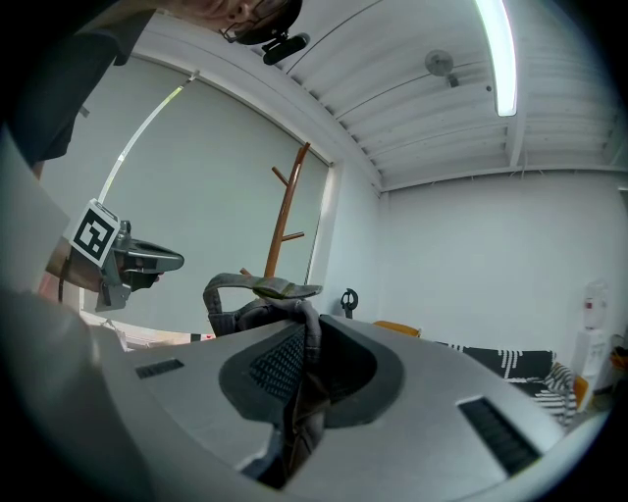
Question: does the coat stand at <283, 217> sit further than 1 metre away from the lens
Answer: no

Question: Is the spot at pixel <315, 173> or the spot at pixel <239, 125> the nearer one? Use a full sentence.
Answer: In the depth comparison of the spot at pixel <315, 173> and the spot at pixel <239, 125>, the closer one is the spot at pixel <239, 125>.

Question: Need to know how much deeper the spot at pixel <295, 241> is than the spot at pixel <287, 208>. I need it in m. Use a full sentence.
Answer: The spot at pixel <295, 241> is farther from the camera than the spot at pixel <287, 208> by 1.03 metres.

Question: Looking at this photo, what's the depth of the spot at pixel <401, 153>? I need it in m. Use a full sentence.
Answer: The spot at pixel <401, 153> lies at roughly 1.79 metres from the camera.

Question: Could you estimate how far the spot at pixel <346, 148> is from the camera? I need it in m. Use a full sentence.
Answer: The spot at pixel <346, 148> sits 1.77 metres from the camera.

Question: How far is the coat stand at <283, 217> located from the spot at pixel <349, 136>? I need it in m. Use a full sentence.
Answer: The actual distance between the coat stand at <283, 217> and the spot at pixel <349, 136> is close to 1.96 metres.

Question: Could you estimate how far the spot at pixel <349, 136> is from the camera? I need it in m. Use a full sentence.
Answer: The distance between the lens and the spot at pixel <349, 136> is 1.75 metres.

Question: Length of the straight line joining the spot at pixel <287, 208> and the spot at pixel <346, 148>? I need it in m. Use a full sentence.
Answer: The vector from the spot at pixel <287, 208> to the spot at pixel <346, 148> has a length of 1.79 metres.

